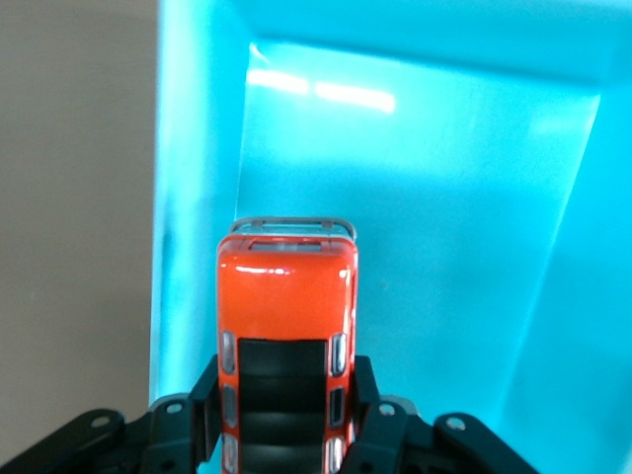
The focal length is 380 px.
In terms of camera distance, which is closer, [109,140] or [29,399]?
[109,140]

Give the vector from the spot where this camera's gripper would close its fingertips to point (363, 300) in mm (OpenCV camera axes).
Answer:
(44, -14, 116)

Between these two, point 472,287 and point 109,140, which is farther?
point 472,287

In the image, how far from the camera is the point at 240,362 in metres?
0.127

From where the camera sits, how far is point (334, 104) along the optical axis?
0.246 m

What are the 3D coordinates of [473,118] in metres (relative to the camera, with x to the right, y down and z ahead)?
(0.101, -0.078, 0.247)

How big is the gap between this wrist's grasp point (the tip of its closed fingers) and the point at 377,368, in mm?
146

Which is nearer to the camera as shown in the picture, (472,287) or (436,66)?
(436,66)

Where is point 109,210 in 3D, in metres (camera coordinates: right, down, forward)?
(-0.145, -0.019, 0.263)

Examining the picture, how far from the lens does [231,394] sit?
0.129 m

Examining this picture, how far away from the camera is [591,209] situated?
0.237 meters

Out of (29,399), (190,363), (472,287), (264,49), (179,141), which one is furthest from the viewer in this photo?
(29,399)

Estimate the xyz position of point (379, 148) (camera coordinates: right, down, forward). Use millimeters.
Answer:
(40, -59, 252)

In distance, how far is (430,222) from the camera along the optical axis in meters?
0.264

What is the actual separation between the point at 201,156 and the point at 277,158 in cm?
6.9

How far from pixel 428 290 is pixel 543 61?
160 mm

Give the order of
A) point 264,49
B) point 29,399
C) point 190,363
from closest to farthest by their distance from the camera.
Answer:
point 190,363 < point 264,49 < point 29,399

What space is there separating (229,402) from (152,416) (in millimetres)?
25

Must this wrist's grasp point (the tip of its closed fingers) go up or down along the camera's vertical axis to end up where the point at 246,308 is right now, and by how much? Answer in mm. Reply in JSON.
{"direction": "up", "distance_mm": 37}

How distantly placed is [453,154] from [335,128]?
80 millimetres

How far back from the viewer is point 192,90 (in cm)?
17.3

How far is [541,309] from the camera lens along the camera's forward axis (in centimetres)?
26.9

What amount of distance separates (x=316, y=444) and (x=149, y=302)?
194 mm

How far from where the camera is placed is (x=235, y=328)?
0.125 m

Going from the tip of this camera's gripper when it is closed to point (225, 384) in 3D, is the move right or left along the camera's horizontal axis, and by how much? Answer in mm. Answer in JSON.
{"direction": "left", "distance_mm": 21}

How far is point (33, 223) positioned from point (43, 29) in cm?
12.7

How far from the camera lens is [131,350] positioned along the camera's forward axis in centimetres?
28.9
